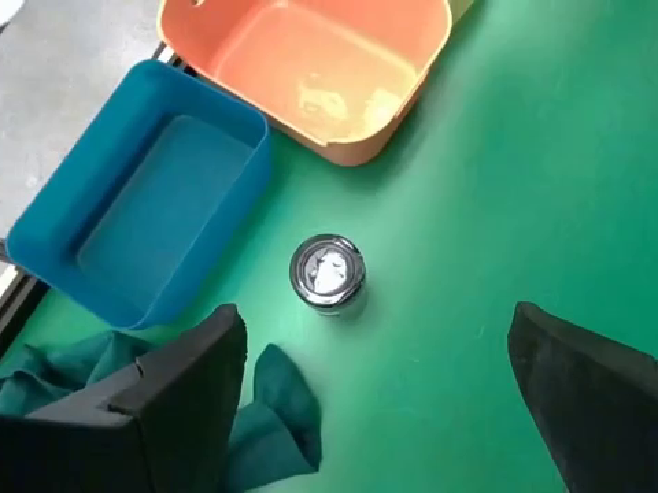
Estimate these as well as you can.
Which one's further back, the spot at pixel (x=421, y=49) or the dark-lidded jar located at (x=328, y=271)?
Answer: the spot at pixel (x=421, y=49)
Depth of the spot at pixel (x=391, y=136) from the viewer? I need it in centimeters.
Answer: 39.3 cm
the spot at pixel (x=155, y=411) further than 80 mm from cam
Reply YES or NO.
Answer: NO
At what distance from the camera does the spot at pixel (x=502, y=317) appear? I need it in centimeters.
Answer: 34.7 cm
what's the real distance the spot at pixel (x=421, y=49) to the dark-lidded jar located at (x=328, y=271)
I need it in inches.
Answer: 8.9 in
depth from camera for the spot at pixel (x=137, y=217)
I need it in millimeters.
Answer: 388 mm
